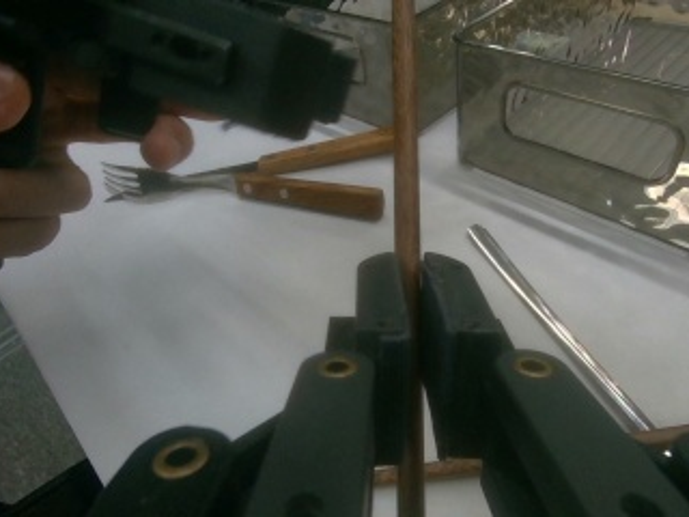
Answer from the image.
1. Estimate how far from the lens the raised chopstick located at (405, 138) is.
10.3 cm
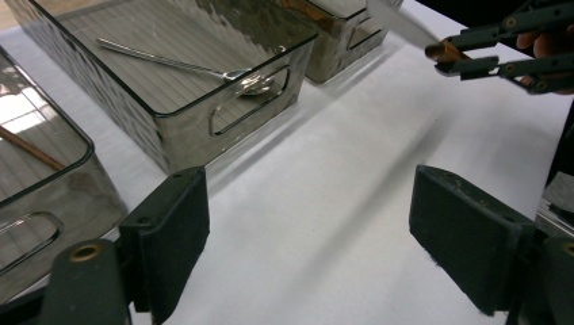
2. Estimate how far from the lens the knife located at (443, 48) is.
21.1 cm
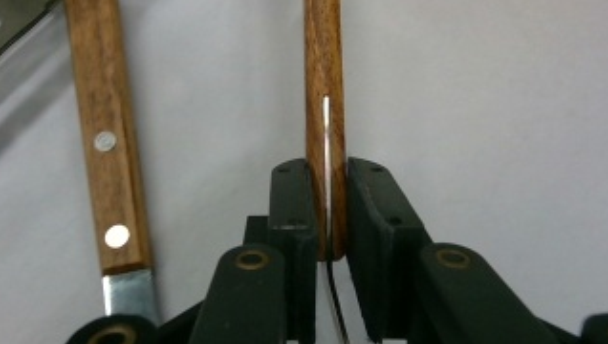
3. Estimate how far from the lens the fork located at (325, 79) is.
9.5 cm
